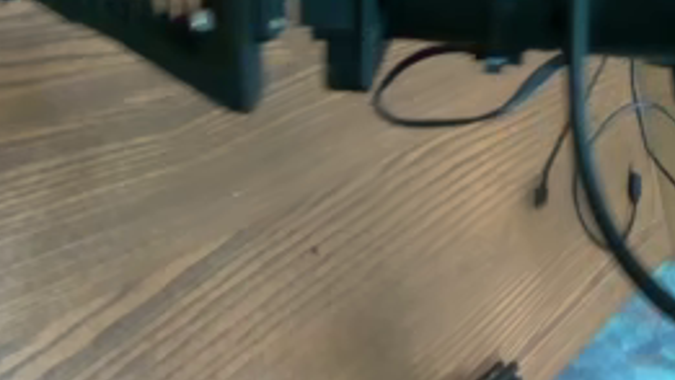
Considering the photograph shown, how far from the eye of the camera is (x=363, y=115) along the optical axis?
2.034 feet

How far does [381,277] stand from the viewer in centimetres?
62.0

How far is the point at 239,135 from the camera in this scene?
53.7cm

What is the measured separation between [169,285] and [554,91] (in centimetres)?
47.8

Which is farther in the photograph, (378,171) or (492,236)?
(492,236)

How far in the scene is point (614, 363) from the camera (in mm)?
1126

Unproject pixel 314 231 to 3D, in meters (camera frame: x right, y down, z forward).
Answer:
(-0.014, 0.028, 0.576)

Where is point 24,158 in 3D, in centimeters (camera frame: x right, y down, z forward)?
(-15.5, -1.5, 43.7)

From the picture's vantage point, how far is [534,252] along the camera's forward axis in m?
0.77

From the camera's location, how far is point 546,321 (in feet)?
2.56

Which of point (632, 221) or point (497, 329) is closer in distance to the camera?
point (497, 329)

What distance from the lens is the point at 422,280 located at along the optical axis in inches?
25.76

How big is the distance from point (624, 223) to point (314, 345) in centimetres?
48.9

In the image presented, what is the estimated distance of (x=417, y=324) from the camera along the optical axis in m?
0.65

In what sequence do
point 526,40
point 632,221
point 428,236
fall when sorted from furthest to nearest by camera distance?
point 632,221, point 428,236, point 526,40

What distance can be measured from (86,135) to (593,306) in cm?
57.0

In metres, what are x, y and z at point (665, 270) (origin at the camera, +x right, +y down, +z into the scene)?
(0.417, 0.102, 1.032)

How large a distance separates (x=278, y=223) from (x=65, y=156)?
148 millimetres

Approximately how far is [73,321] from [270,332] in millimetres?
133

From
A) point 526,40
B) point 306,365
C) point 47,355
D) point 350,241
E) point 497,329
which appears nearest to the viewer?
point 526,40

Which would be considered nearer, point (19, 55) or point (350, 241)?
point (19, 55)

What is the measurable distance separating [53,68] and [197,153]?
0.321 feet

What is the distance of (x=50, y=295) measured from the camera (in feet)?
1.45
